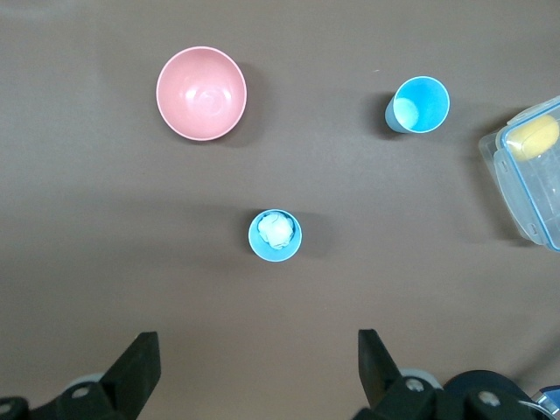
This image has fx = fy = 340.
Input: What depth does the camera see point (425, 59) at, in cm? Answer in a sentence.
Output: That's 52.8 cm.
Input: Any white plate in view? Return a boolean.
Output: False
Input: Is there a pink bowl in this image? Return a boolean.
Output: True
